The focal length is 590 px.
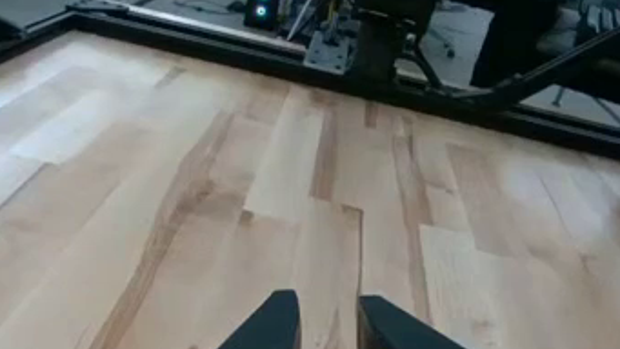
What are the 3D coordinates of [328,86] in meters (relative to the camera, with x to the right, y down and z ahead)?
(0.021, -0.109, 0.750)

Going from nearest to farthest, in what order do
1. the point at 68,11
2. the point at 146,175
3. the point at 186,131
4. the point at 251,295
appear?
the point at 251,295 < the point at 146,175 < the point at 186,131 < the point at 68,11

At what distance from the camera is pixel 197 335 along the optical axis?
0.30m

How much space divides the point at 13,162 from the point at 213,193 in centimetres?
14.8

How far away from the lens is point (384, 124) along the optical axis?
0.68 m

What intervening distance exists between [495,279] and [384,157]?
20.4cm

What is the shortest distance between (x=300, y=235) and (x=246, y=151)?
0.14 meters

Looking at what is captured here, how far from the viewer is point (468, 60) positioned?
1.11m

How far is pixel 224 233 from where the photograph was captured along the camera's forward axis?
400 millimetres

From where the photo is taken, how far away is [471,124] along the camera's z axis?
2.469 feet

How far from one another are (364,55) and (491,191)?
254 millimetres

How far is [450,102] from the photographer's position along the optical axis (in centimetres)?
74.2

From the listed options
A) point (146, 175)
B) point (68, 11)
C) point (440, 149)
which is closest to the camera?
point (146, 175)

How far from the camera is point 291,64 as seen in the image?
2.464ft

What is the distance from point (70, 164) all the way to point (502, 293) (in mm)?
327

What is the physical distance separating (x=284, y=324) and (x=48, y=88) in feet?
1.80

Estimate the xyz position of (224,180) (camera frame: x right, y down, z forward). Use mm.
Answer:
(-69, 5, 472)

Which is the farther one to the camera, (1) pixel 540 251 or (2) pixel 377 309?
(1) pixel 540 251

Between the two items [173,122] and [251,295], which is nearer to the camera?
[251,295]

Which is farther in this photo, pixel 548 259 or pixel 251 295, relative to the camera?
pixel 548 259

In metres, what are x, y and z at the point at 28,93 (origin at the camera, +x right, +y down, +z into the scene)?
(-0.264, -0.076, 0.541)

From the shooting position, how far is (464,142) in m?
0.69

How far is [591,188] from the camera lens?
643 millimetres
